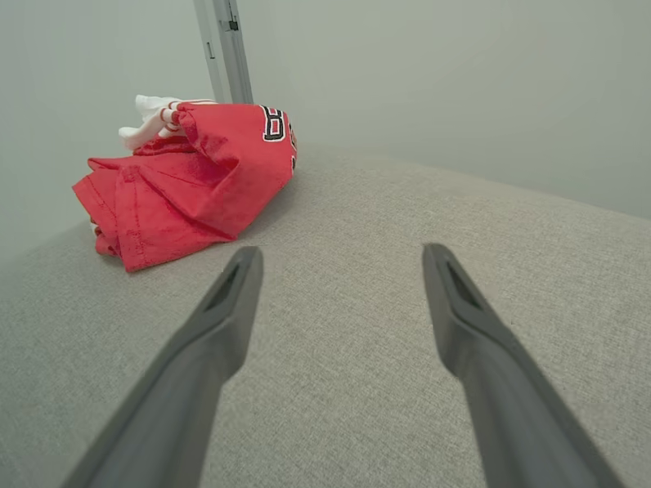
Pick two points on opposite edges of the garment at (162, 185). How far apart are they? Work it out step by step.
True size: about 21.0 cm
Endpoints: (87, 211), (295, 141)
Size in the image = sqrt((295 - 87)^2 + (211 - 141)^2) = 219 px
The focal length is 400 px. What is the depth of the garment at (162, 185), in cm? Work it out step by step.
Distance = focal length * true size / size in the image = 400 * 21.0 / 219 = 38.4 cm
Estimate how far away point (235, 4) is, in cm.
95.8
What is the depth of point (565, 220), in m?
0.38
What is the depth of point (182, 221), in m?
0.37
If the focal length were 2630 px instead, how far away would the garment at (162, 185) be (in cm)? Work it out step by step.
Distance = focal length * true size / size in the image = 2630 * 21.0 / 219 = 252.2 cm
